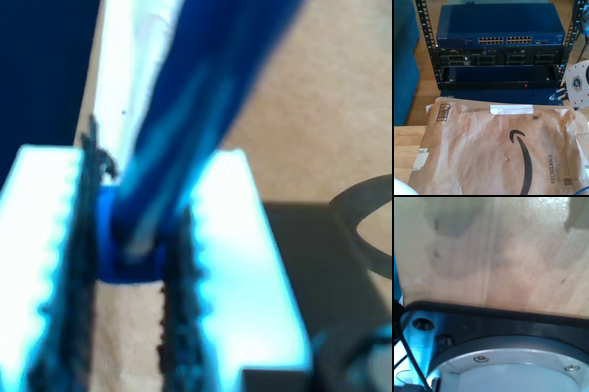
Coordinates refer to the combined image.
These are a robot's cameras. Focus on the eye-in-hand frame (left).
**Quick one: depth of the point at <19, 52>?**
roughly 38.3 cm

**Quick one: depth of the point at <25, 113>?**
roughly 40.2 cm

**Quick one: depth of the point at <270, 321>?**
roughly 7.1 cm

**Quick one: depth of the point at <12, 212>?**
roughly 8.7 cm

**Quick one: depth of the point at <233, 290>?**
roughly 7.5 cm

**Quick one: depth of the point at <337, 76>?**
roughly 25.9 cm

